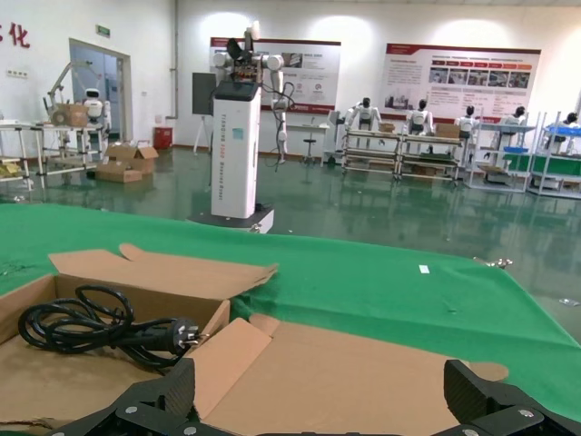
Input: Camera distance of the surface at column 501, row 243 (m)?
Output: 3.28 m
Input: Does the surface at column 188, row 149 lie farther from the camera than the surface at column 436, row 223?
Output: yes
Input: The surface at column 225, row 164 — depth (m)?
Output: 2.56 m
